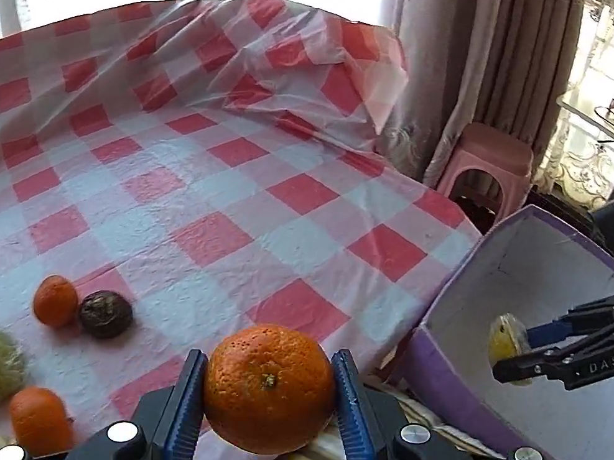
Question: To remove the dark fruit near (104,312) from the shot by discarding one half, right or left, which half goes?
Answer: Left

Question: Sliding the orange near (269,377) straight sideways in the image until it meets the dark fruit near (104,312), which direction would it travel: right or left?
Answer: Left

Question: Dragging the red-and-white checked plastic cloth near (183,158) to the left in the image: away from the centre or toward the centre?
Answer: Away from the centre

